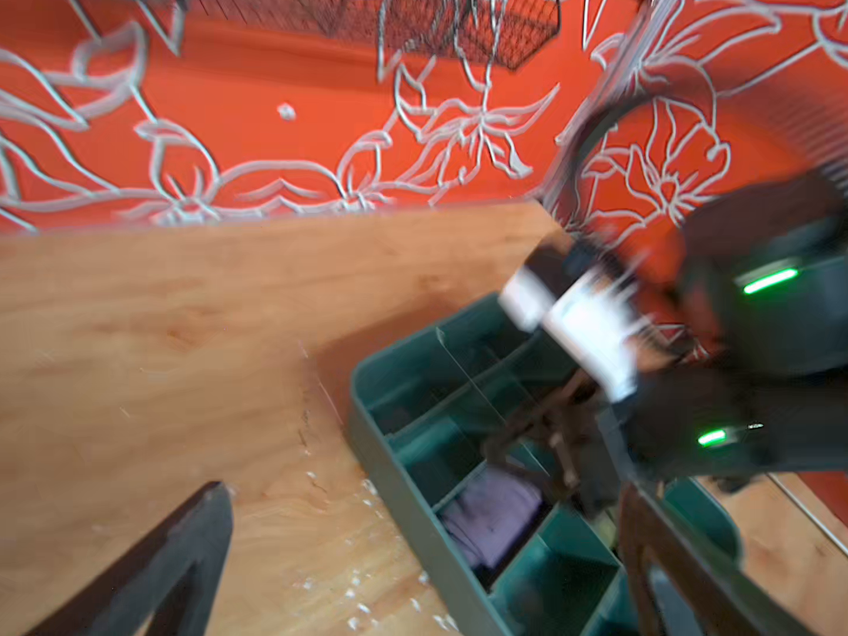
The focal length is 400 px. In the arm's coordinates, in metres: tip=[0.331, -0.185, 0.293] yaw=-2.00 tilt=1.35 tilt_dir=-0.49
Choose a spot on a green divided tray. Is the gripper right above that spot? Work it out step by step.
Green divided tray: at (409, 401)
Going straight down, the gripper lands: below the image
Gap right in the image ≈ 0.064 m
Gap up in the image ≈ 0.209 m
Image right, in the arm's axes = (cos(yaw), sin(yaw)) = (cos(-2.00), sin(-2.00)) = (-0.416, -0.909)
Image up, in the arm's axes = (-sin(yaw), cos(yaw)) = (0.909, -0.416)
Move = gap right × image right + gap up × image up = 0.064 × (-0.416, -0.909) + 0.209 × (0.909, -0.416) = (0.163, -0.145) m
Target = tip + move = (0.331, -0.185) + (0.163, -0.145) = (0.494, -0.330) m
Distance to move = √(0.163² + (-0.145)²) = 0.218 m
Lined up (within 0.02 m)? 0.218 ≥ 0.02, so no
